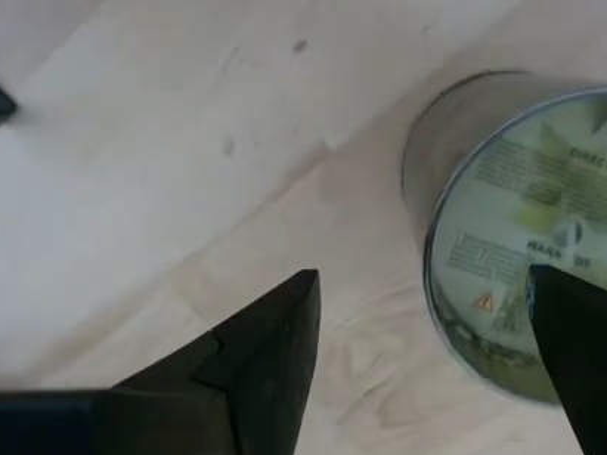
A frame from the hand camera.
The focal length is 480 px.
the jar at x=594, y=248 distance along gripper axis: 1.5 cm
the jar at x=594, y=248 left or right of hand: Right
